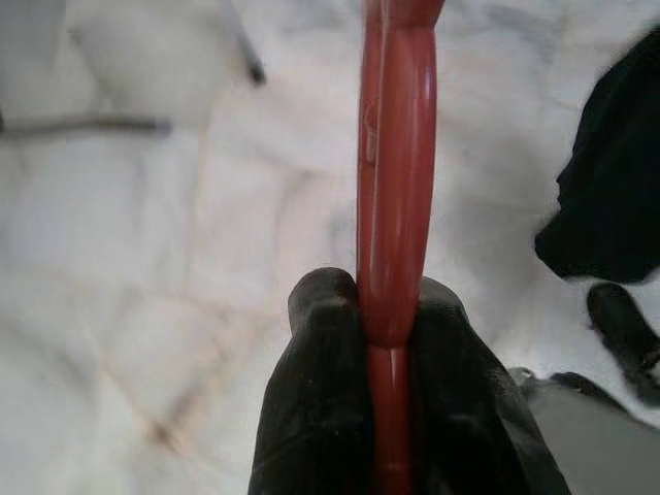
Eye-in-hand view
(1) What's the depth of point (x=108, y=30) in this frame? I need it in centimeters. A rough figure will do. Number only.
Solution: 78
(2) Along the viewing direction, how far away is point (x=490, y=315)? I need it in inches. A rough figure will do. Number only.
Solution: 25
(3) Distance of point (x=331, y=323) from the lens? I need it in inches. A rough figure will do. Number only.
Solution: 3
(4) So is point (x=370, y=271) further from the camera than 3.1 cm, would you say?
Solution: Yes
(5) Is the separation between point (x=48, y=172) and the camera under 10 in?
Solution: No
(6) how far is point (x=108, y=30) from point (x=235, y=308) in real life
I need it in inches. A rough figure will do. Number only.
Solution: 23
